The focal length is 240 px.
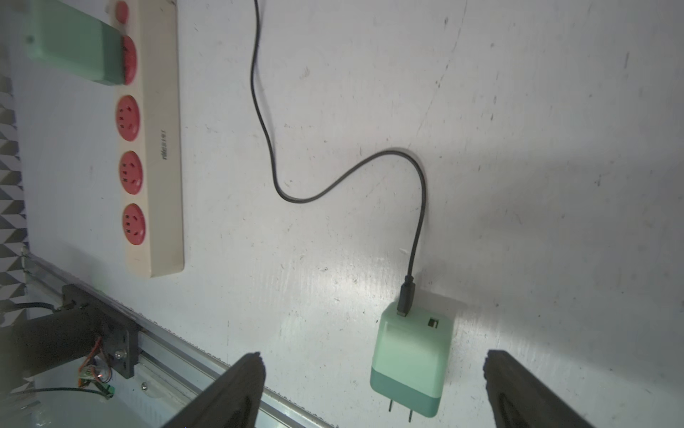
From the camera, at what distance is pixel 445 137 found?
5.23 inches

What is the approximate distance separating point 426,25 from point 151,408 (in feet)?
1.466

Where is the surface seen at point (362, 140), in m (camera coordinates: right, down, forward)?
(0.004, -0.049, 0.152)

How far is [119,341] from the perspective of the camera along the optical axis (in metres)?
0.281

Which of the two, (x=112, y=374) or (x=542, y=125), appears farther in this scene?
(x=112, y=374)

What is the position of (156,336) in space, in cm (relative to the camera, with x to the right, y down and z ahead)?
(-23.1, 12.2, 27.4)

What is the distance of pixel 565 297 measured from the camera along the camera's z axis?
0.385 ft

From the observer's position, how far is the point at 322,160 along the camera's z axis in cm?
16.5

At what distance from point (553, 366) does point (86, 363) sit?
0.503 metres

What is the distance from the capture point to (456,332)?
13.9cm

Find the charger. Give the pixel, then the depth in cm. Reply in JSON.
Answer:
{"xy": [409, 359], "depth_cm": 12.5}

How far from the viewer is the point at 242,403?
0.278 ft

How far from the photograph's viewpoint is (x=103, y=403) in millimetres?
332

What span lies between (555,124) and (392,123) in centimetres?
8.0

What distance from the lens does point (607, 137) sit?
4.22 inches

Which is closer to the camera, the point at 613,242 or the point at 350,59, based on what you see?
the point at 613,242

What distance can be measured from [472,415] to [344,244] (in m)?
0.121

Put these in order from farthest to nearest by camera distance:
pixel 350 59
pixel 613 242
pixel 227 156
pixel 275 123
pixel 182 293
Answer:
pixel 182 293, pixel 227 156, pixel 275 123, pixel 350 59, pixel 613 242
